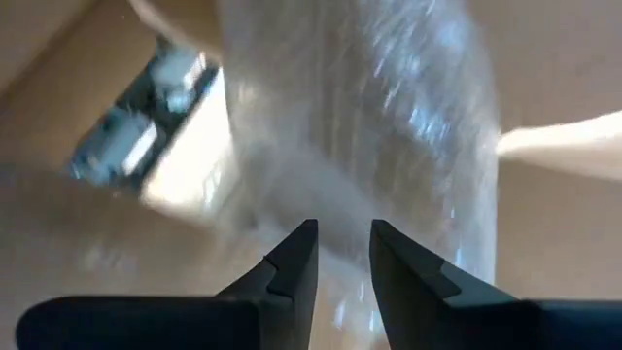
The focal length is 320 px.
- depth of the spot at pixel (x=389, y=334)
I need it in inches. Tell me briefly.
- In this image, the depth of the spot at pixel (x=389, y=334) is roughly 3.3 inches.
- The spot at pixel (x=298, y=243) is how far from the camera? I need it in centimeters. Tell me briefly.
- The distance from the camera to the spot at pixel (x=298, y=243) is 8.4 centimeters.
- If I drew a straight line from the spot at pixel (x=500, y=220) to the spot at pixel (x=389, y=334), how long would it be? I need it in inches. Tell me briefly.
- The spot at pixel (x=500, y=220) and the spot at pixel (x=389, y=334) are 7.0 inches apart.
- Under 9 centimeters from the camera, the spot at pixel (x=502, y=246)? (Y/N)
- N
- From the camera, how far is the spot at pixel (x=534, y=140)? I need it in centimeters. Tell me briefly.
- The z-distance from the camera to the spot at pixel (x=534, y=140) is 23.2 centimeters.
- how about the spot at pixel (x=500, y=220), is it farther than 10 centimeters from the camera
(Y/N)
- Y
